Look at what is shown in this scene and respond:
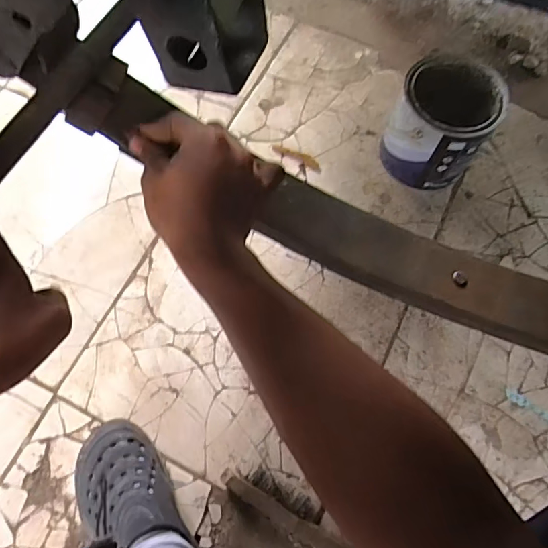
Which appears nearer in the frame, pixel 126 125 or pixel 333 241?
pixel 126 125

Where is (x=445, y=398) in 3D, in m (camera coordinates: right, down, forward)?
(0.245, 0.178, 0.668)

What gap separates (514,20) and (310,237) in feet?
2.335

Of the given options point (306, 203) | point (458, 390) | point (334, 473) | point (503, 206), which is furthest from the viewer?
point (503, 206)

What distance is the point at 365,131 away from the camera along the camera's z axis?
2.617ft

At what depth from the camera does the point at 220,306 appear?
1.065 feet

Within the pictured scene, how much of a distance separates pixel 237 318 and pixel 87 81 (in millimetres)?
230

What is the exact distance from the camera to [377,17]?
87.0 cm

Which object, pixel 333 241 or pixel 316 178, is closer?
pixel 333 241

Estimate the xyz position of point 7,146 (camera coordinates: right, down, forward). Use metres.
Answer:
(-0.198, -0.095, 0.344)

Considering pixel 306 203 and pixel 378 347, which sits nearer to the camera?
pixel 306 203

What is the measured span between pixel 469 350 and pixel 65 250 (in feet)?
2.073

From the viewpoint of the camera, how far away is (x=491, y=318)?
457mm

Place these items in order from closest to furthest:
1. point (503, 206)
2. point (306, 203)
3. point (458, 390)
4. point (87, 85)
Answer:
point (87, 85) < point (306, 203) < point (458, 390) < point (503, 206)

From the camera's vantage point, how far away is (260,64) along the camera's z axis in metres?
0.850

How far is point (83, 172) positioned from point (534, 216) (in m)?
0.759

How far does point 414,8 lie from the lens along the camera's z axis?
2.854 ft

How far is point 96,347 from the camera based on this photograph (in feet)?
2.248

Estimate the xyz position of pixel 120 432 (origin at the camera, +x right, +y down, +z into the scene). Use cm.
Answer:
(-19.7, 20.4, 59.8)

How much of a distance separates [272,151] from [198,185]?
1.564 feet

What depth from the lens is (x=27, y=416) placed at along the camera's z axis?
0.648 m

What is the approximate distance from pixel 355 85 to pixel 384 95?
55 mm

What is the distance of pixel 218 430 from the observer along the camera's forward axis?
2.145 ft
